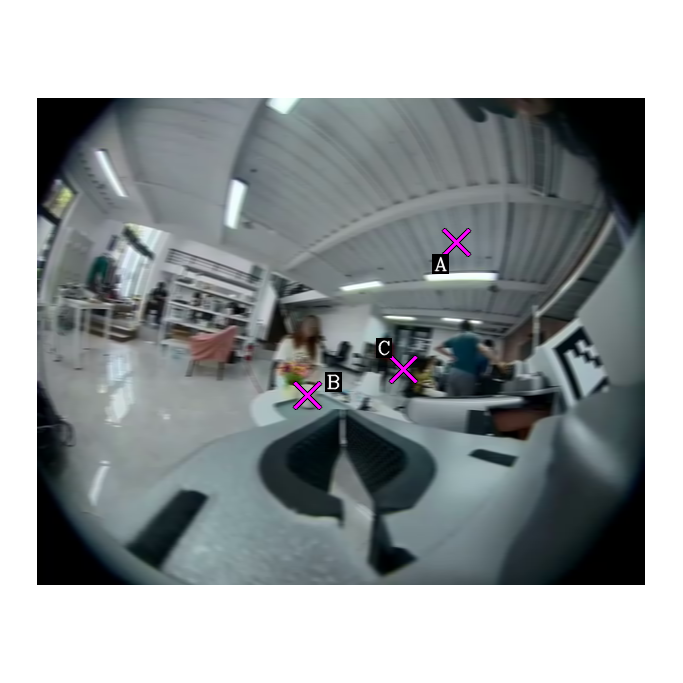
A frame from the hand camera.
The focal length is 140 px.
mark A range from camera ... 5.2 feet.
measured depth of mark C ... 10.8 feet.
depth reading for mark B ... 1.9 feet.
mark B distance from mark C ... 10.5 feet.
